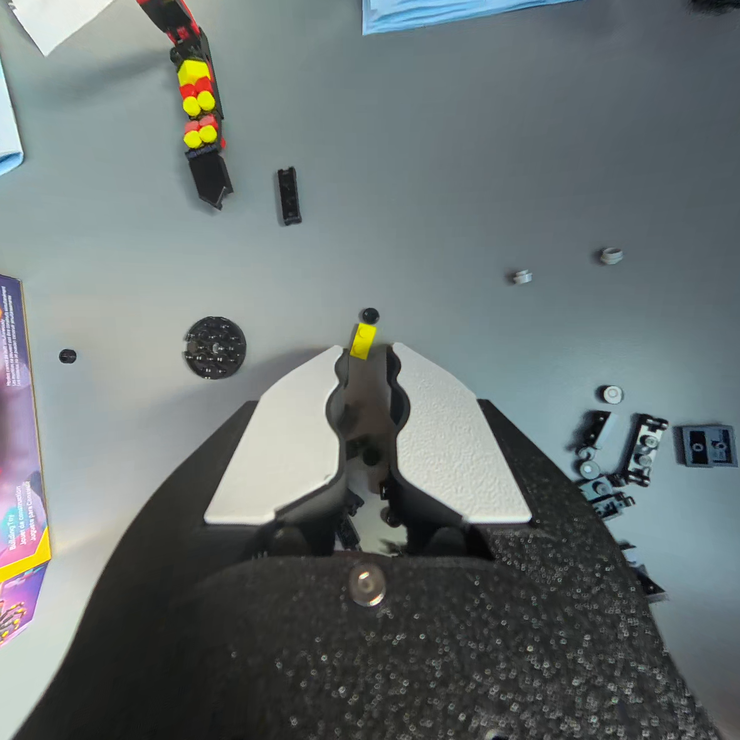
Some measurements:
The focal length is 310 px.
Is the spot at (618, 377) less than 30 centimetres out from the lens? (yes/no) Yes
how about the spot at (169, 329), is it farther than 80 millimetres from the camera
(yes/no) Yes
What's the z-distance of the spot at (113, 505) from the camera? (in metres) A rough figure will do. 0.16 metres, roughly.
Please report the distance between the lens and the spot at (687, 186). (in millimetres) The depth is 131 millimetres.
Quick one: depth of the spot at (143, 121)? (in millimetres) Its depth is about 172 millimetres.
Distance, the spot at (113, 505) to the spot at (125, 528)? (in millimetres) They're about 13 millimetres apart.
